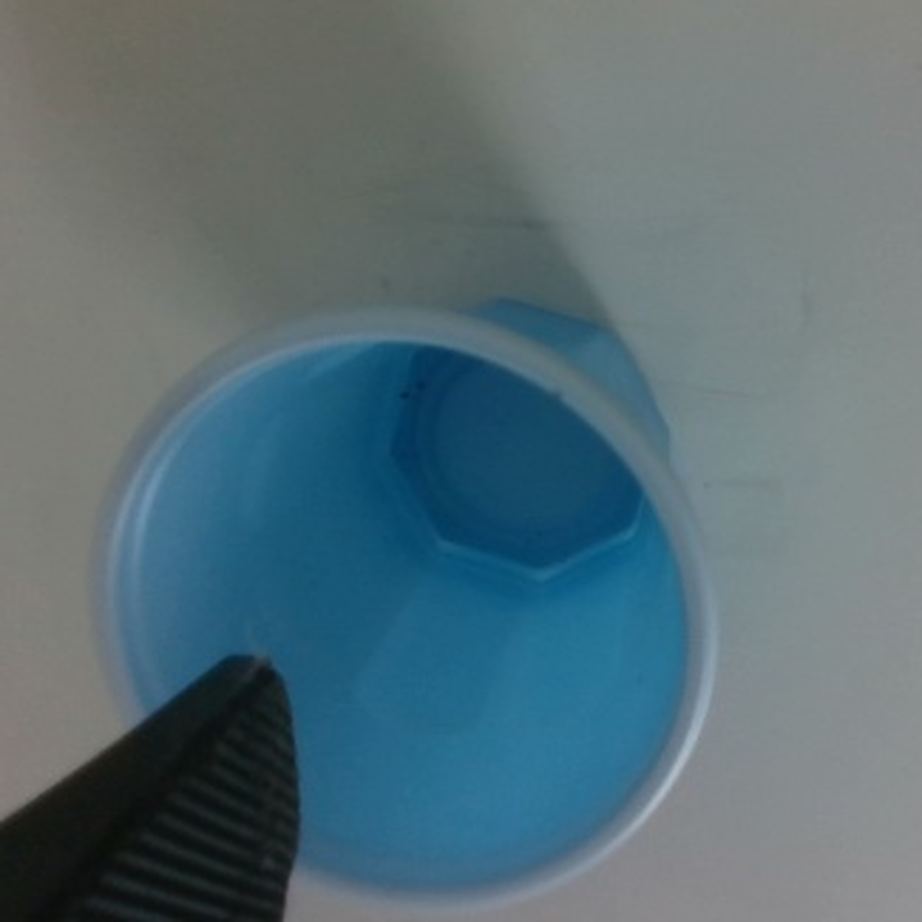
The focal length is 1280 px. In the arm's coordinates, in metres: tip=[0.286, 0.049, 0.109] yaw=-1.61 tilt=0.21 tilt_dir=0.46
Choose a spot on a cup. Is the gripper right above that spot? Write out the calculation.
Cup: pixel (409, 608)
Where the gripper would land: (706, 511)
Error right in the image ≈ -0.047 m
Error up in the image ≈ -0.012 m
Image right, in the arm's axes = (cos(yaw), sin(yaw)) = (cos(-1.61), sin(-1.61)) = (-0.039, -0.999)
Image up, in the arm's axes = (-sin(yaw), cos(yaw)) = (0.999, -0.039)
Move = error right × image right + error up × image up = -0.047 × (-0.039, -0.999) + (-0.012) × (0.999, -0.039) = (-0.010, 0.047) m
New position = tip + move = (0.286, 0.049) + (-0.010, 0.047) = (0.276, 0.096) m
Length of the move = √((-0.010)² + 0.047²) = 0.048 m
Lined up (within 0.02 m)? 0.048 ≥ 0.02, so no
